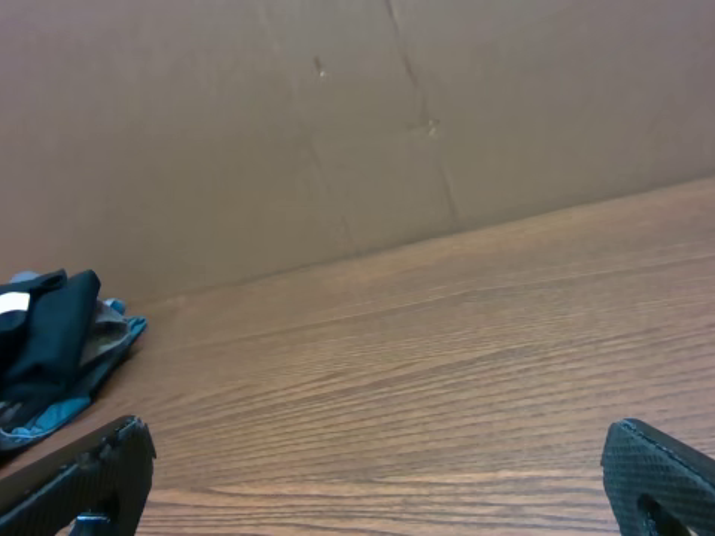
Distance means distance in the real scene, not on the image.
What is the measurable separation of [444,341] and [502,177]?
0.852ft

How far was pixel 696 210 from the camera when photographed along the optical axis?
1.562 feet

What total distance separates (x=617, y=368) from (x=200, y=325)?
1.694 ft

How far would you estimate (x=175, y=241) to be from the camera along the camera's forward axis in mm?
741

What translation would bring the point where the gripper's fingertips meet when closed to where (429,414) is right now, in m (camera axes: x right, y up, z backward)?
(0.051, -0.075, -0.266)

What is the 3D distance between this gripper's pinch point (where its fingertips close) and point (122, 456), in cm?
4.6

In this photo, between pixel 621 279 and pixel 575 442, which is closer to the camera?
pixel 575 442

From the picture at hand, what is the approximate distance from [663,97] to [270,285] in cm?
54.2

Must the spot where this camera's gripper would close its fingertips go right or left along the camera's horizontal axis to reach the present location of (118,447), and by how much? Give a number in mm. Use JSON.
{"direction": "left", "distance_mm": 45}

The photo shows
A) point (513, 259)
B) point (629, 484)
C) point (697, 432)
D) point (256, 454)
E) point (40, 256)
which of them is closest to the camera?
point (629, 484)

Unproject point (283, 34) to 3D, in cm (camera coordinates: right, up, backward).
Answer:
(-8.5, 27.0, -55.9)

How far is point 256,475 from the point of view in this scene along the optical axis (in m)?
0.371

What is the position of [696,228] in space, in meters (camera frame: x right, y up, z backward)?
(0.326, 0.038, -0.447)

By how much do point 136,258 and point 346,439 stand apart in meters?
0.545

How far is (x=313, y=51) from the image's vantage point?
56.3cm

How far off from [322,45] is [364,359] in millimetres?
361

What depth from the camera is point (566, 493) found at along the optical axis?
26.7 centimetres

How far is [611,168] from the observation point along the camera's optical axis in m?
0.561

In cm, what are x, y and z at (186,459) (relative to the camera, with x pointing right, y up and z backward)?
(-14.5, -16.4, -41.8)

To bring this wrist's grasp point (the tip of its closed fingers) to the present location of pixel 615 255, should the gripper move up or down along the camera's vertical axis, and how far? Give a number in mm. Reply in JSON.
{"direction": "up", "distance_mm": 47}

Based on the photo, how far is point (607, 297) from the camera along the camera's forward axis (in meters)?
0.406

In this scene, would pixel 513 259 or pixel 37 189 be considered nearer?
pixel 513 259

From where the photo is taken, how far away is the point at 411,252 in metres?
0.630

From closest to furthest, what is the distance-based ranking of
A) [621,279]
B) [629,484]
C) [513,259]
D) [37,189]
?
[629,484] < [621,279] < [513,259] < [37,189]

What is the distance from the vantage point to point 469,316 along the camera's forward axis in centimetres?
45.5

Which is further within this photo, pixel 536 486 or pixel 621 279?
pixel 621 279

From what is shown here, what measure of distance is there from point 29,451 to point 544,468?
0.523 m
